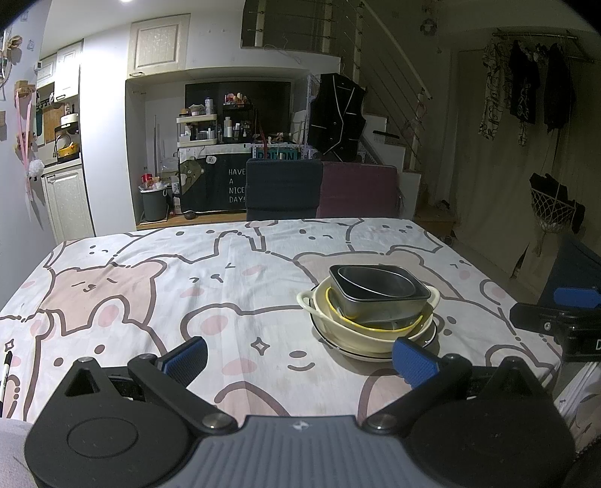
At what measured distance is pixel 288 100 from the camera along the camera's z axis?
2244 millimetres

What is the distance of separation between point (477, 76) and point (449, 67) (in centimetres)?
37.0

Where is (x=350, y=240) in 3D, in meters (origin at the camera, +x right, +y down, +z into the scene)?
(0.137, -0.091, 0.748)

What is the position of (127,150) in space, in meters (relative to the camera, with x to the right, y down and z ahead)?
(-1.362, -0.978, 1.755)

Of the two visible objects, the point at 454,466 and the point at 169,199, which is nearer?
the point at 454,466

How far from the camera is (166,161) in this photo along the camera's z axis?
228.9cm

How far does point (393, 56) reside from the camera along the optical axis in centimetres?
183.5

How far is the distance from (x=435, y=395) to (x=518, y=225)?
284.3 cm

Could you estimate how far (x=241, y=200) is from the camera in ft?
7.543

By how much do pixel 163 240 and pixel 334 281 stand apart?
52.6 cm

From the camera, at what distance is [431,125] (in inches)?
99.62

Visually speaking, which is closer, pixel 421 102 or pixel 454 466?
pixel 454 466

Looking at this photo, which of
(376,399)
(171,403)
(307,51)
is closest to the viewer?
(171,403)

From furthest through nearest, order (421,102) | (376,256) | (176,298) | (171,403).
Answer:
(421,102) → (376,256) → (176,298) → (171,403)

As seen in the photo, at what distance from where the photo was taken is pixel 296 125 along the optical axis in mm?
2247

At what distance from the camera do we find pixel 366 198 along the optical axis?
2245mm

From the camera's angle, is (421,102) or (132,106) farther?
(421,102)

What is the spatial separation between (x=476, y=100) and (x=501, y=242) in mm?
1564

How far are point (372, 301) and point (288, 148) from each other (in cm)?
207.4

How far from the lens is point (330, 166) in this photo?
78.91 inches

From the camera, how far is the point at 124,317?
16.85 inches

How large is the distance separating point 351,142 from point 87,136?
87.04 inches

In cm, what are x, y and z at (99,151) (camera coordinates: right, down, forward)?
(-160.5, -98.9, 166.5)
